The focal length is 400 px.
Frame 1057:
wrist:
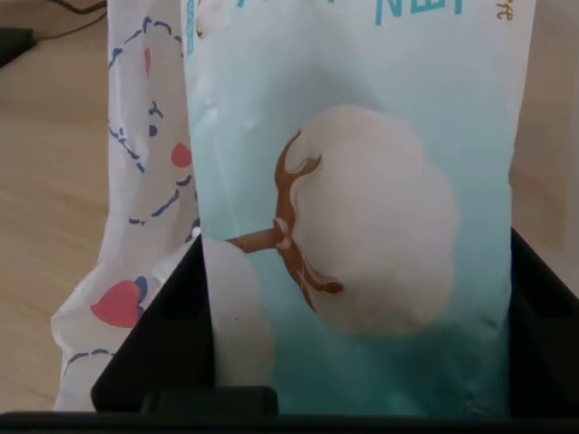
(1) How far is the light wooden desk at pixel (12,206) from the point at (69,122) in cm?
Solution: 9.2 centimeters.
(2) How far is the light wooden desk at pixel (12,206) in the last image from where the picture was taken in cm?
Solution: 28.3 centimeters.
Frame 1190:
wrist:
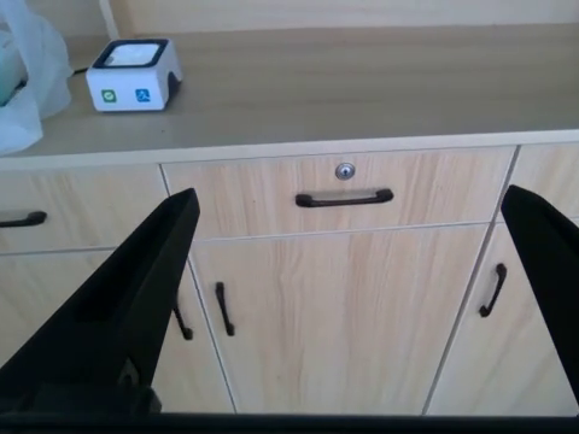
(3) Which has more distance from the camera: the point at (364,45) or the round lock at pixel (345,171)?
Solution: The point at (364,45).
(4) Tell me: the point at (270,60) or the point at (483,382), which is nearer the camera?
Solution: The point at (270,60).
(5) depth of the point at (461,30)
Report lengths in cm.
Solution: 71.3 centimeters.
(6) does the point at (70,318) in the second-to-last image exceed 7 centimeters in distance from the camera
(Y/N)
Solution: Y.
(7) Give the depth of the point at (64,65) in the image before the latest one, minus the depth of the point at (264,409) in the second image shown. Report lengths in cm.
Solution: -43.7 centimeters.
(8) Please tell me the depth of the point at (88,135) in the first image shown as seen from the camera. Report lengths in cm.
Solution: 31.8 centimeters.
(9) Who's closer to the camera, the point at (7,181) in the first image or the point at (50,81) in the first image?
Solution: The point at (7,181) in the first image.
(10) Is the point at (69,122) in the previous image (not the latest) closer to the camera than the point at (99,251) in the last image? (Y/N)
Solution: Y.
